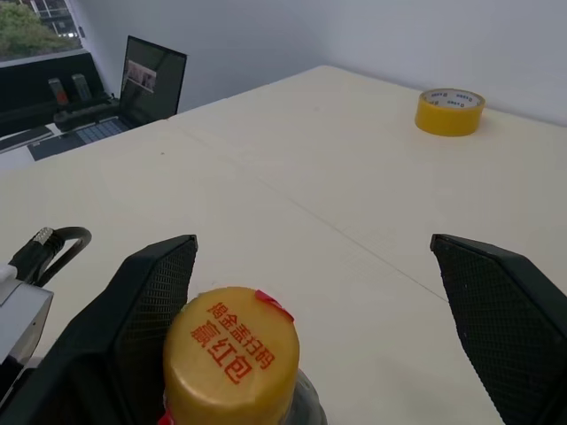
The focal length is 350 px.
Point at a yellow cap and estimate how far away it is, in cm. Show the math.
Pixel: (230, 349)
Endpoints: (163, 355), (299, 355)
Size in pixels = 299 - 163 = 136 px
Real size ≈ 2.8 cm
Depth = focal length * real size / size in pixels = 350 * 2.8 / 136 = 7.2 cm
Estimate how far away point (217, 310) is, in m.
0.08
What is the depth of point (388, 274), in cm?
29.3
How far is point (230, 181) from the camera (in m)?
0.42
